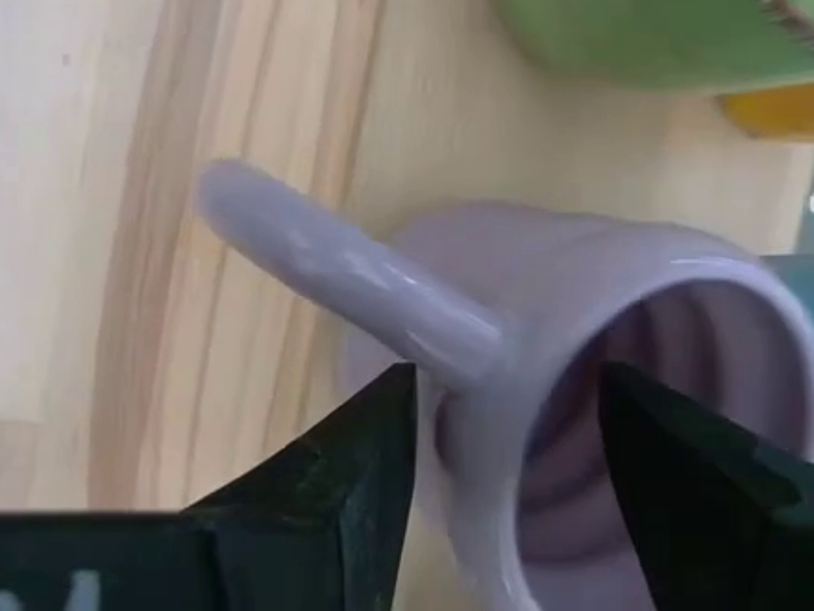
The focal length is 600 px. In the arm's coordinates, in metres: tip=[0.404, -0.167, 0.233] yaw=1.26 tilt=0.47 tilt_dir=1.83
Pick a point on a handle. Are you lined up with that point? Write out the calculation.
Handle: at (350, 278)
Going straight down, the gripper lands at: (515, 382)
Offset right in the picture ≈ -0.030 m
Offset up in the picture ≈ 0.020 m
Picture right, in the arm's axes = (cos(yaw), sin(yaw)) = (cos(1.26), sin(1.26)) = (0.306, 0.952)
Picture up, in the arm's axes = (-sin(yaw), cos(yaw)) = (-0.952, 0.306)
Move = offset right · picture right + offset up · picture up = -0.030 · (0.306, 0.952) + 0.020 · (-0.952, 0.306) = (-0.028, -0.022) m
Goal = tip + move = (0.404, -0.167) + (-0.028, -0.022) = (0.376, -0.189) m
Length of the move = √((-0.028)² + (-0.022)²) = 0.036 m
Lined up (within 0.02 m)? 0.036 ≥ 0.02, so no
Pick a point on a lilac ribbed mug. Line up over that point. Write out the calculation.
Lilac ribbed mug: at (500, 271)
Going straight down, the gripper lands at: (515, 382)
Offset right in the picture ≈ 0.002 m
Offset up in the picture ≈ 0.019 m
Picture right, in the arm's axes = (cos(yaw), sin(yaw)) = (cos(1.26), sin(1.26)) = (0.306, 0.952)
Picture up, in the arm's axes = (-sin(yaw), cos(yaw)) = (-0.952, 0.306)
Move = offset right · picture right + offset up · picture up = 0.002 · (0.306, 0.952) + 0.019 · (-0.952, 0.306) = (-0.017, 0.008) m
Goal = tip + move = (0.404, -0.167) + (-0.017, 0.008) = (0.387, -0.159) m
Length of the move = √((-0.017)² + 0.008²) = 0.019 m
Lined up to begin with (within 0.02 m)? 0.019 < 0.02, so yes
